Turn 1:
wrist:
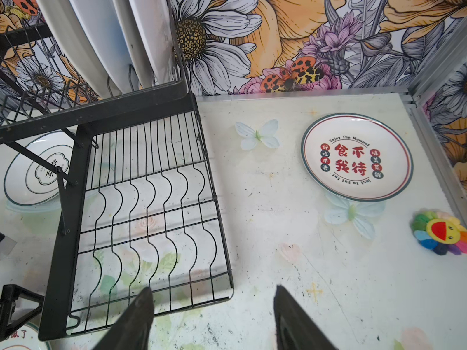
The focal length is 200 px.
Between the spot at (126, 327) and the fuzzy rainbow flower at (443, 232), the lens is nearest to the spot at (126, 327).
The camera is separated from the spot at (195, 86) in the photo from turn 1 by 21.6 in.
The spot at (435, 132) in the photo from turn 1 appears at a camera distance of 20.7 in.
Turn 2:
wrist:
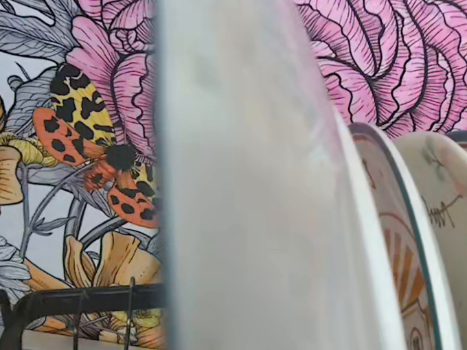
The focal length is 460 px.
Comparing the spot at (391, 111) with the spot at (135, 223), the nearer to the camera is the spot at (391, 111).
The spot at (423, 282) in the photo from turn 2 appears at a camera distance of 4.7 in.
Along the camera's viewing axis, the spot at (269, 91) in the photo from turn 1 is 22.5 in out.
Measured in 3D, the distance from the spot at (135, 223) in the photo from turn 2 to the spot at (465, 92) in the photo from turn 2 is 13.1 in.
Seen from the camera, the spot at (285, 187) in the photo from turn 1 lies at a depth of 16.3 in.
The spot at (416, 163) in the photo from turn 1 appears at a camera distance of 17.1 in.
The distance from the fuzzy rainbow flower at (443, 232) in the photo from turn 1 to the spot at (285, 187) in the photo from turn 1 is 9.9 in.
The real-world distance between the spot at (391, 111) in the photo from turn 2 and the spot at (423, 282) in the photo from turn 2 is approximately 10.7 in.
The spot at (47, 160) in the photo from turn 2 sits 19.4 in from the camera.
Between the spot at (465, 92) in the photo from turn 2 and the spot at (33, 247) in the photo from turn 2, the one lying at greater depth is the spot at (33, 247) in the photo from turn 2.
